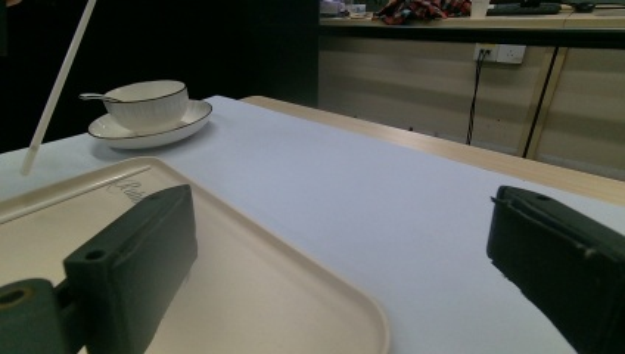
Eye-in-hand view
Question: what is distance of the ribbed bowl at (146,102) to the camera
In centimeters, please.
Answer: Approximately 42.7 cm.

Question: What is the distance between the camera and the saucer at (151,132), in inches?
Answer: Its depth is about 17.9 in.

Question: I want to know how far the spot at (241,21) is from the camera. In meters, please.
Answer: Somewhere near 0.984 m.

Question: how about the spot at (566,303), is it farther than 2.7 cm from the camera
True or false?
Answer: true

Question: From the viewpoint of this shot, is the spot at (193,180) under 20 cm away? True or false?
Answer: false

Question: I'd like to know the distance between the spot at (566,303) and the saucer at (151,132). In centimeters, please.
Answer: Roughly 48.8 cm in a straight line.

